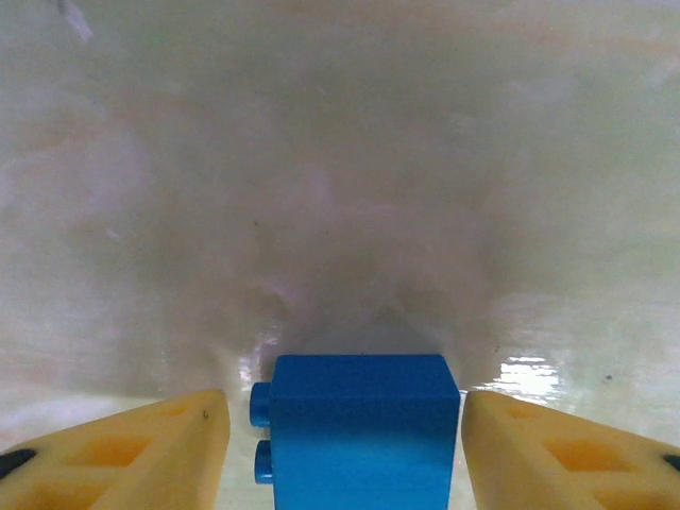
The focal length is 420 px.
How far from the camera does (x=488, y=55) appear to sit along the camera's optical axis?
0.077 m

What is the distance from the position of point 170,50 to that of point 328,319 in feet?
0.202

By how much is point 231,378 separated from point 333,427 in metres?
0.029

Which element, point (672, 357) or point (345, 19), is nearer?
point (345, 19)

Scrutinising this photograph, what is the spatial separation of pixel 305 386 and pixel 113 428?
0.035m

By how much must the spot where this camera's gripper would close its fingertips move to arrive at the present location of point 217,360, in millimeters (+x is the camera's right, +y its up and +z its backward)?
(-30, 5, -1)

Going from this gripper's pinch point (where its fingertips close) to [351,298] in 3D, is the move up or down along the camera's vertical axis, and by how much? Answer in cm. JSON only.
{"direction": "up", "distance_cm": 2.0}

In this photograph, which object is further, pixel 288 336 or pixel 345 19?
pixel 288 336

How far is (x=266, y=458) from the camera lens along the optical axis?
0.092 metres

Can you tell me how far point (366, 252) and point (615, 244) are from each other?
0.175 ft

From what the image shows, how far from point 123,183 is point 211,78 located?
2.8cm

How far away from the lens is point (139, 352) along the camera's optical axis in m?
0.096

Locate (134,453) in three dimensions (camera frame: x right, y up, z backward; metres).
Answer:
(-0.035, -0.034, -0.071)

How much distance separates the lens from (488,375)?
3.88 inches

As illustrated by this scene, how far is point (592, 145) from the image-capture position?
0.082 m

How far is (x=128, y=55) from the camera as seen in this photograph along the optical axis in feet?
0.250

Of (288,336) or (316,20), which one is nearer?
(316,20)

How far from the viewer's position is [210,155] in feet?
0.269

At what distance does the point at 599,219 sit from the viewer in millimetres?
87

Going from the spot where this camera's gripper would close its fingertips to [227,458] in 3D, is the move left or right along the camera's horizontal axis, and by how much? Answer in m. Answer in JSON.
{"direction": "left", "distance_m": 0.030}

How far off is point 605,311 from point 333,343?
2.44 inches

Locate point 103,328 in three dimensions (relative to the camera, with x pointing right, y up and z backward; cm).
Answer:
(-5.3, -1.7, -9.4)

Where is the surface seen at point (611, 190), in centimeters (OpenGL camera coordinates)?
(5.6, 1.3, -8.5)

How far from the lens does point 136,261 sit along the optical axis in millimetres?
89

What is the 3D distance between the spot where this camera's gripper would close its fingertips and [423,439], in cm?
2.1
